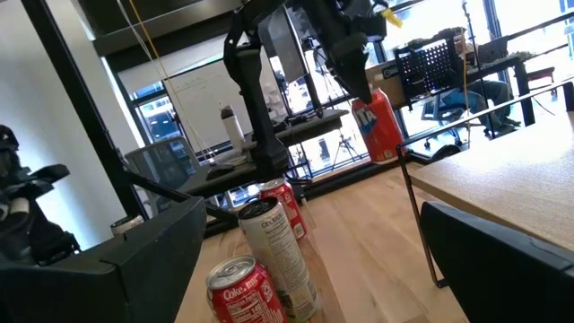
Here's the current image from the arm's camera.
Q1. Would you say the red cola can at [373, 115] is wider than 90 millimetres? Write 1 for yes and 0 for no.
A1. 0

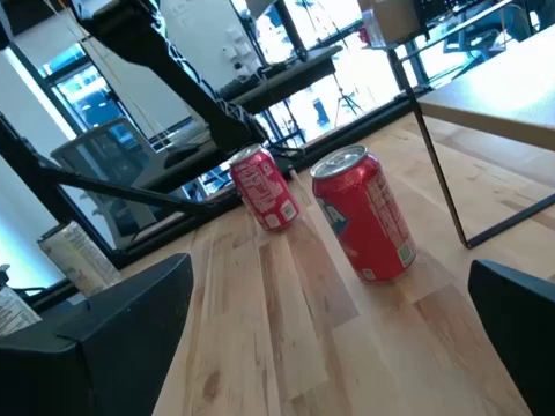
Q2. Would you say the red Coca-Cola can at [267, 197] is wider than 50 millimetres? Write 1 for yes and 0 for no.
A2. 1

